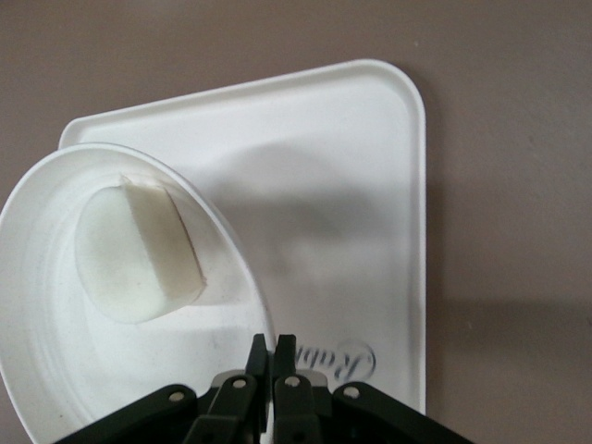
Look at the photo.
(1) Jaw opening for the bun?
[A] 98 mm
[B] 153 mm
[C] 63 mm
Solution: C
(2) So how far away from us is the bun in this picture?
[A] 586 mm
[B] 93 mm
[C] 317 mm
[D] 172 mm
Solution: D
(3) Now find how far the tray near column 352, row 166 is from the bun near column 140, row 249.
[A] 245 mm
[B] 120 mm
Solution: B
